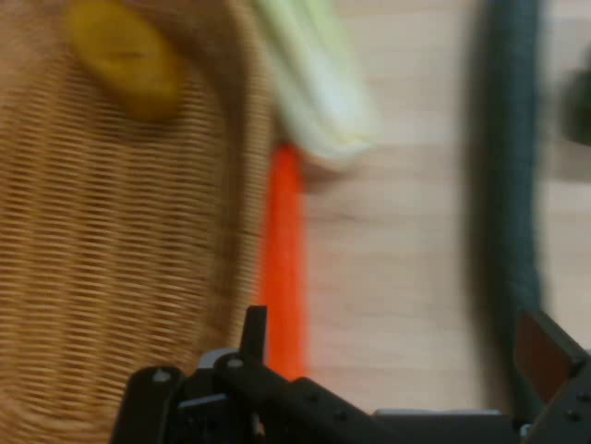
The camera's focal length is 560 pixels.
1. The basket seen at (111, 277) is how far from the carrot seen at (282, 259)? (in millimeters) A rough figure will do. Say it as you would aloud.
one hundred seventeen millimetres
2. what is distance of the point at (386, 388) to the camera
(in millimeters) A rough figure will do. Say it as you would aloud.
three hundred forty-four millimetres
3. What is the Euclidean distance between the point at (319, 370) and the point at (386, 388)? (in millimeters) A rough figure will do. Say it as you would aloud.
forty-two millimetres
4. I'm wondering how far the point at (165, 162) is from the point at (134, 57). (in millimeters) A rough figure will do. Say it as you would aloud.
seventy-one millimetres
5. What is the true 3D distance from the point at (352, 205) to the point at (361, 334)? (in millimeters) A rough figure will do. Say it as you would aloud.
eighty-five millimetres
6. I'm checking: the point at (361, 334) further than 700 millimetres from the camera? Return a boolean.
false
